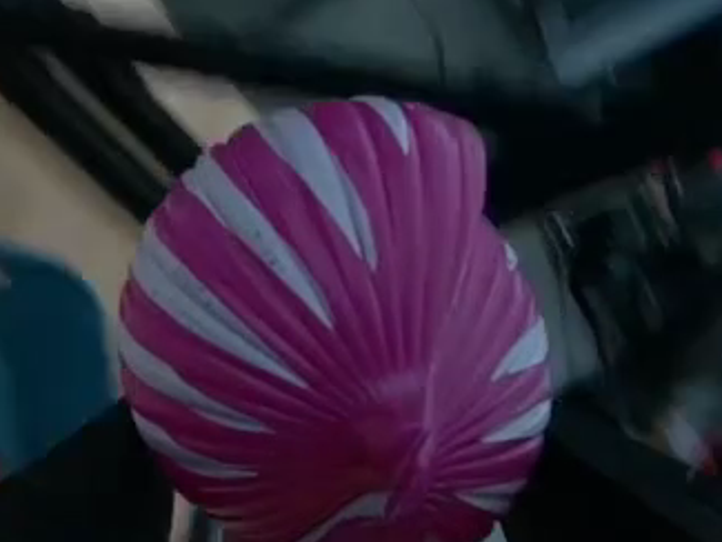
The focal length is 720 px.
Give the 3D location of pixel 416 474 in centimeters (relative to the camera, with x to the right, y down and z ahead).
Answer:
(0.6, 2.1, 7.7)

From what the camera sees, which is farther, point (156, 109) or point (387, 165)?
point (156, 109)

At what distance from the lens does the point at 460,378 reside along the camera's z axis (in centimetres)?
7.8

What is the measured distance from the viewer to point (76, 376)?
27.6 centimetres

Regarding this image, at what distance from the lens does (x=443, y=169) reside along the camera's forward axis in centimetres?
7.9

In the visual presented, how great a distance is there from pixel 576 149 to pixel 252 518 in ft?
0.965

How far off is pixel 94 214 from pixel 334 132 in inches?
13.32

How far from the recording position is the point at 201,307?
2.85 inches

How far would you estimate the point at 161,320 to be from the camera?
0.239 feet

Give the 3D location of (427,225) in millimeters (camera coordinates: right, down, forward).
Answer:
(7, -5, 77)

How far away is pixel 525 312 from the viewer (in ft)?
0.271

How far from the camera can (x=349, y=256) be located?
0.074 metres

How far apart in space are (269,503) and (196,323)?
2.1 centimetres

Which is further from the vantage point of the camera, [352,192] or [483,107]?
[483,107]

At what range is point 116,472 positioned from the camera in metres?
0.073

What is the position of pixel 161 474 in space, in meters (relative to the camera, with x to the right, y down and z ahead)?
(-0.025, 0.025, 0.086)

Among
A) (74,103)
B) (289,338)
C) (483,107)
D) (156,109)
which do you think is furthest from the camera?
(156,109)

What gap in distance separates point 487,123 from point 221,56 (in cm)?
13.2

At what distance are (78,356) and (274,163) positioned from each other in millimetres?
233

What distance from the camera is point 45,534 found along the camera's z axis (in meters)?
0.059

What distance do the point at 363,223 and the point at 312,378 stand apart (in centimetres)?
1.7

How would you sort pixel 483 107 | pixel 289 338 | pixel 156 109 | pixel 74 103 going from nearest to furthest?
pixel 289 338, pixel 483 107, pixel 74 103, pixel 156 109

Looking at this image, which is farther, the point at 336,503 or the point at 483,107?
the point at 483,107
